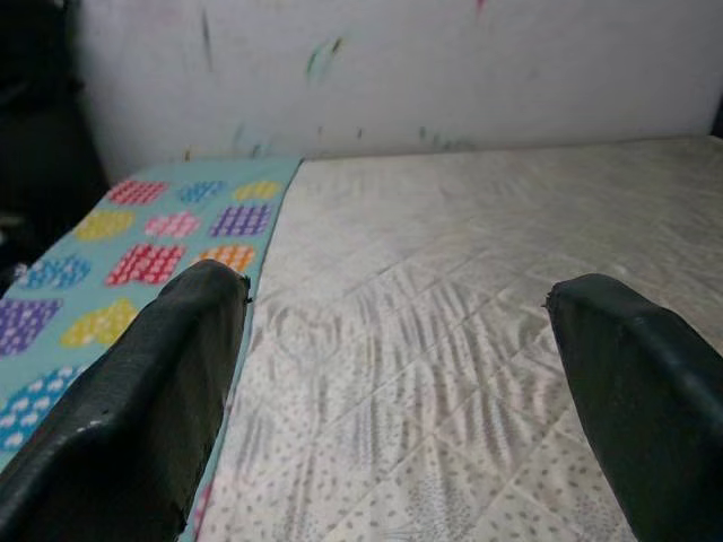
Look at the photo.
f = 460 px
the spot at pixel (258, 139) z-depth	131 cm.
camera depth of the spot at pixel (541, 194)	105 cm.
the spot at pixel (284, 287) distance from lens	79 cm.
